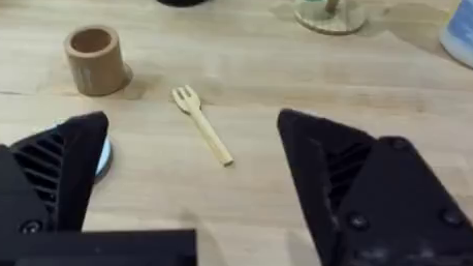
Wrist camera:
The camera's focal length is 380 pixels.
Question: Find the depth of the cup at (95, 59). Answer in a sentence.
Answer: I'd estimate 0.389 metres.

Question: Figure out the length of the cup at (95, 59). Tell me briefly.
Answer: 0.078 metres.

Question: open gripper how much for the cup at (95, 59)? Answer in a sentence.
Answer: My estimate is 0.054 metres.

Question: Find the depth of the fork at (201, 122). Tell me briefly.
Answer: Around 0.393 metres.

